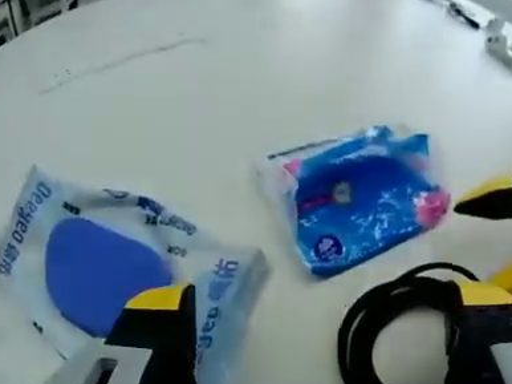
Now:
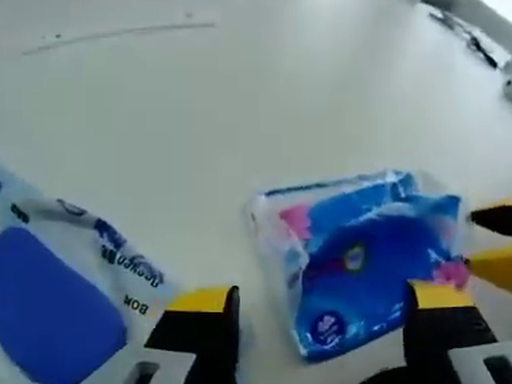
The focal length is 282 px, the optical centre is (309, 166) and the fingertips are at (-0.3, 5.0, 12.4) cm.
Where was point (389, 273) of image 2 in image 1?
[374, 202]
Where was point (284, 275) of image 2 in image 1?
[286, 212]
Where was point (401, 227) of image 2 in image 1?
[378, 165]
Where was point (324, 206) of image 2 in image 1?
[315, 159]
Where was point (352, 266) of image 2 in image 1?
[341, 199]
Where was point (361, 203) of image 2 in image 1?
[346, 153]
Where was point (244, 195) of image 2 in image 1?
[250, 159]
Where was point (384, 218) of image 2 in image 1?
[361, 158]
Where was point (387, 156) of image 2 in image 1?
[375, 116]
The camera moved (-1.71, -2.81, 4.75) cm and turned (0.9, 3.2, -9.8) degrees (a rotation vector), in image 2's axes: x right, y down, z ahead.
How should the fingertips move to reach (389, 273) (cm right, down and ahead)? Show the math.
Match in image 1: (374, 202)
Lens distortion: too large to triangulate
Estimated depth ≈ 15.9 cm
Right of the camera ≈ 4.9 cm
Down from the camera ≈ 6.5 cm
From the fingertips = (right, down, depth) - fingertips = (4.9, 6.5, 15.9) - (-0.3, 5.0, 12.4) = (5.2, 1.5, 3.5) cm
Between the fingers? no
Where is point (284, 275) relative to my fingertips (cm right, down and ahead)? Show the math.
Match in image 1: (286, 212)
Lens distortion: small
Corrected for the turn = (286, 212) rotated by (-0.9, -3.2, 9.8) degrees = (262, 211)
Shift in y = 211 - 275 = -64 px
Pixels from centre = 211 - 166 = 45 px
Depth = (focal length × move down - pixels from centre × move ahead) / shift = (282 × (-2.81) - 45 × 4.75) / (-64) = (-792.42 - 213.75) / (-64) = -1006.17 / (-64) = 15.7 cm
Right of the camera ≈ -1.5 cm
Down from the camera ≈ 6.4 cm
From the fingertips = (right, down, depth) - fingertips = (-1.5, 6.4, 15.7) - (-0.3, 5.0, 12.4) = (-1.2, 1.4, 3.3) cm
Between the fingers? no
